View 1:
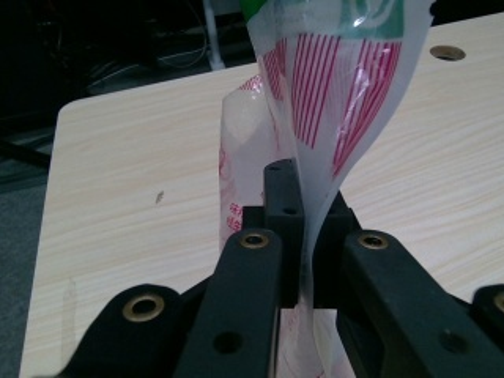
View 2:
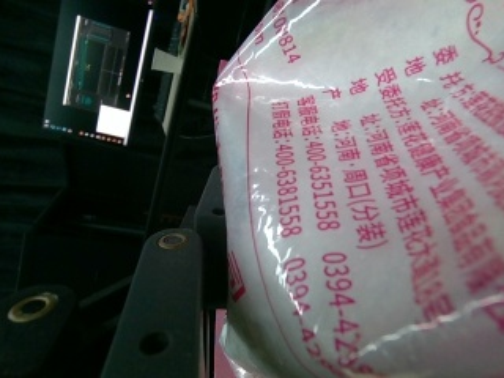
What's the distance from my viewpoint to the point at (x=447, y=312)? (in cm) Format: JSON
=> {"value_cm": 5.2}
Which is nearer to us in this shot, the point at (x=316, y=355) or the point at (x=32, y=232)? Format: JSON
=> {"value": "point at (x=316, y=355)"}
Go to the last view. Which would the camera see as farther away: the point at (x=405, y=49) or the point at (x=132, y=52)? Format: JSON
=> {"value": "point at (x=132, y=52)"}
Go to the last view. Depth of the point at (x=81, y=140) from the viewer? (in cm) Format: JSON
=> {"value_cm": 164.6}
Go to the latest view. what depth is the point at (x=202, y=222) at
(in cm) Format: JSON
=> {"value_cm": 9.2}
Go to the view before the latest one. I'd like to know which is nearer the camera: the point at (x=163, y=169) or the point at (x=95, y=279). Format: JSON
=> {"value": "point at (x=95, y=279)"}
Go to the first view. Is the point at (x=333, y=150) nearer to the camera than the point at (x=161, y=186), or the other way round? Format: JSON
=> {"value": "point at (x=333, y=150)"}
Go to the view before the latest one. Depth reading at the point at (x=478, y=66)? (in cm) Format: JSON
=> {"value_cm": 46.1}
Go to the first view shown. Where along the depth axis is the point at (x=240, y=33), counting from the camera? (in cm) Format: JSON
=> {"value_cm": 190.3}
